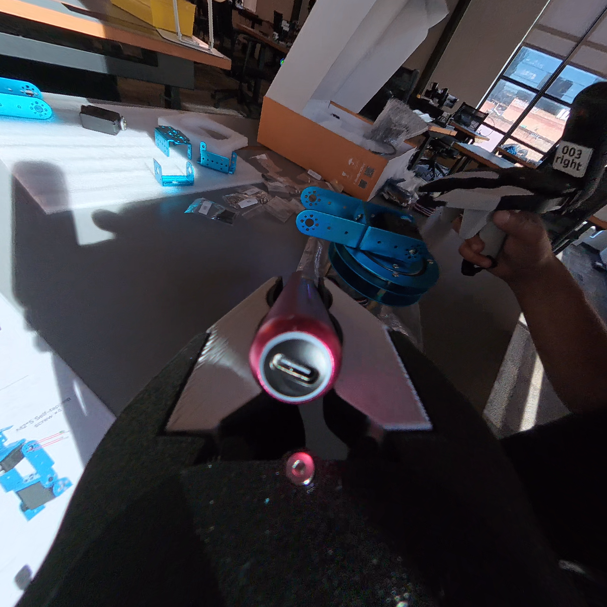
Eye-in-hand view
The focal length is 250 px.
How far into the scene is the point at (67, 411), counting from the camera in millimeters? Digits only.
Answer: 157
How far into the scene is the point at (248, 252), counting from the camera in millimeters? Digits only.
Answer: 313
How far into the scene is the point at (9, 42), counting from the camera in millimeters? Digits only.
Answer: 725
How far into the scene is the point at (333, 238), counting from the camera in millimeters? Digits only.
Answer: 245
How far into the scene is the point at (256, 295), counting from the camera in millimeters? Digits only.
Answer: 115
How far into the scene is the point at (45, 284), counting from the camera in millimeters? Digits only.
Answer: 205
